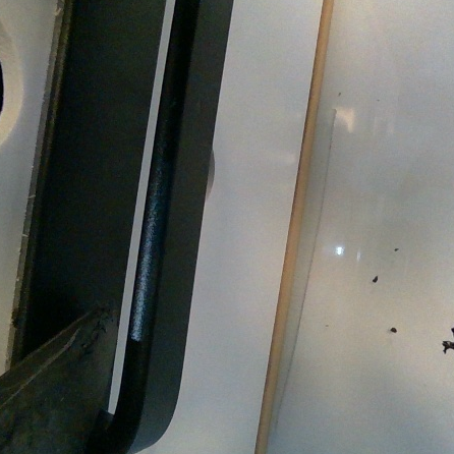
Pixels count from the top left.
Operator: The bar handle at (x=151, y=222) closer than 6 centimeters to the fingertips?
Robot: yes
